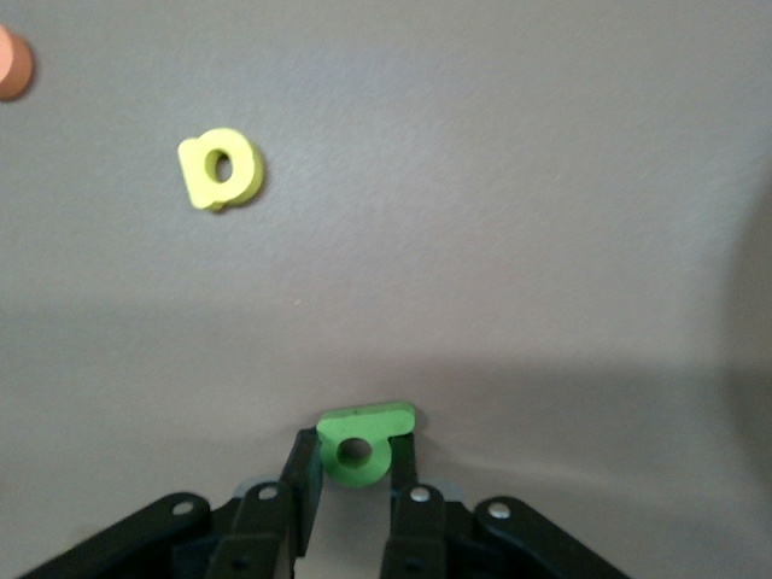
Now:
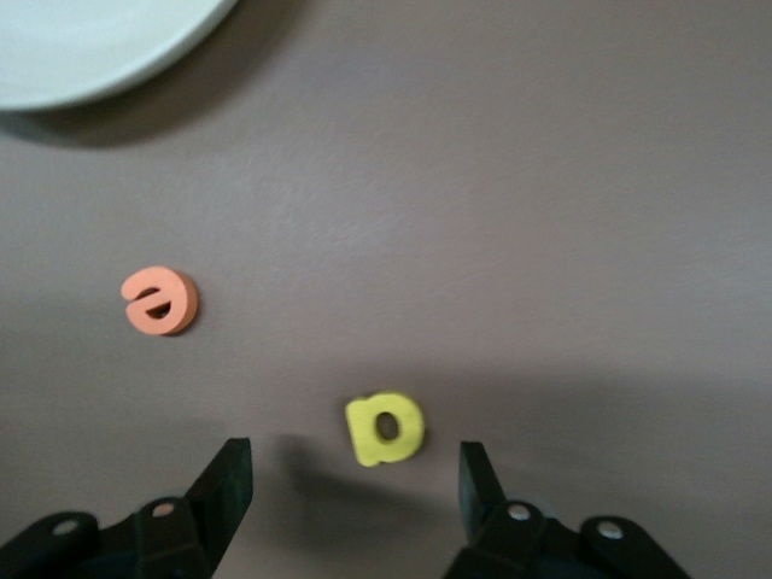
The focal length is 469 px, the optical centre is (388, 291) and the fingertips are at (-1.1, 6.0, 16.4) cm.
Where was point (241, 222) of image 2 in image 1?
out of view
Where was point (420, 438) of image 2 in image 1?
[257, 173]
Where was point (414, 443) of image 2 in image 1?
[250, 177]
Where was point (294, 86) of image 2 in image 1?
out of view
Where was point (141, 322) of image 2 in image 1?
out of view
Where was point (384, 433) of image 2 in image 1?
[223, 178]
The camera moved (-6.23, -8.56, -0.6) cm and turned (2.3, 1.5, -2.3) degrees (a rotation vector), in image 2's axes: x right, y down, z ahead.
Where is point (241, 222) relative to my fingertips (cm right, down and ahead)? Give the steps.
Same point in image 1: out of view, so can't triangulate
Depth: about 17.9 cm
Right of the camera = (x - centre x) * depth / focal length = (241 - 388) * 17.9 / 469 = -5.6 cm
Down from the camera = (y - centre y) * depth / focal length = (222 - 291) * 17.9 / 469 = -2.6 cm
From the fingertips = (right, down, depth) - fingertips = (-5.6, -2.6, 17.9) - (-1.1, 6.0, 16.4) = (-4.5, -8.6, 1.5) cm
Would closing now pinch that exact spot? no
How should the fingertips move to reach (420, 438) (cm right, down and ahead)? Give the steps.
Same point in image 1: (257, 173)
Lens distortion: small
Without the rotation = (257, 173) rotated by (-2.3, -1.5, 2.3) degrees = (249, 187)
Shift in y = 187 - 438 = -251 px
Pixels from centre = 187 - 291 = -104 px
Depth = (focal length * move down - pixels from centre * move ahead) / shift = (469 * (-8.56) - (-104) * (-0.6)) / (-251) = (-4014.64 - 62.4) / (-251) = -4077.04 / (-251) = 16.2 cm
Right of the camera = (x - centre x) * depth / focal length = (420 - 388) * 16.2 / 469 = 1.1 cm
Down from the camera = (y - centre y) * depth / focal length = (438 - 291) * 16.2 / 469 = 5.1 cm
From the fingertips = (right, down, depth) - fingertips = (1.1, 5.1, 16.2) - (-1.1, 6.0, 16.4) = (2.2, -0.9, -0.2) cm
Would closing now pinch that exact spot? maybe
